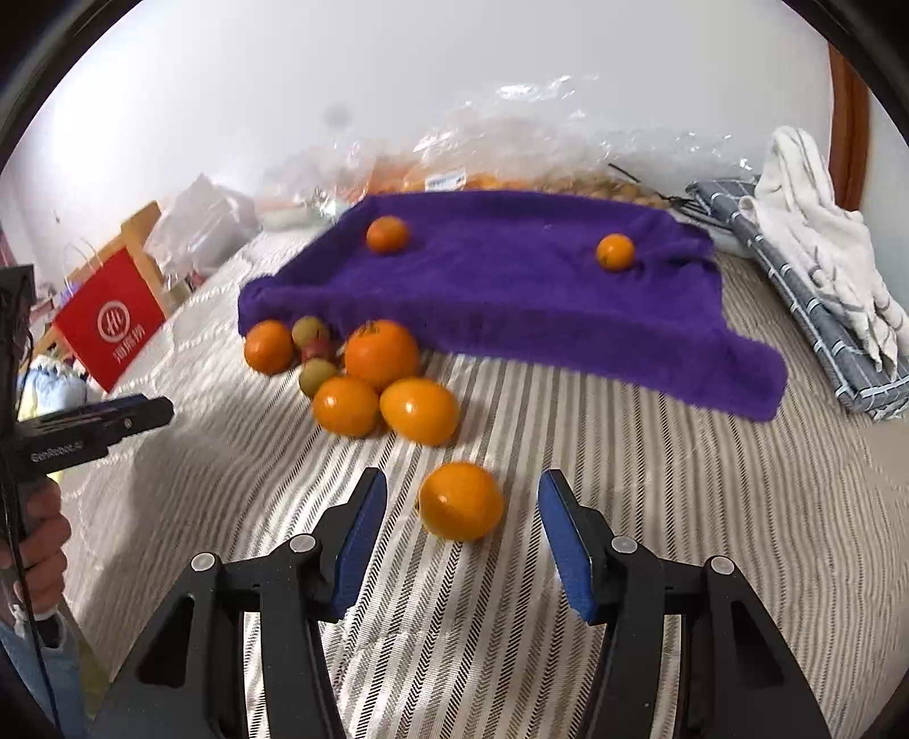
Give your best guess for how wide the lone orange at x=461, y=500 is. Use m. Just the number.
0.034
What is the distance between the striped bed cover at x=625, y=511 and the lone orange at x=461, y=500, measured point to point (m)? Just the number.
0.075
